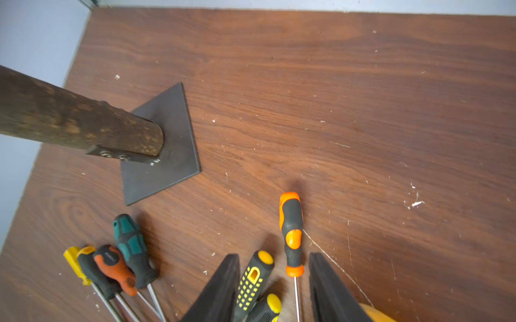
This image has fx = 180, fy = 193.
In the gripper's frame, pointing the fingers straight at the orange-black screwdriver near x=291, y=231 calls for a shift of 2.1 centimeters to the right and 5.6 centimeters down.
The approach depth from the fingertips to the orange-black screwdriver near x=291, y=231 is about 7.6 centimeters.
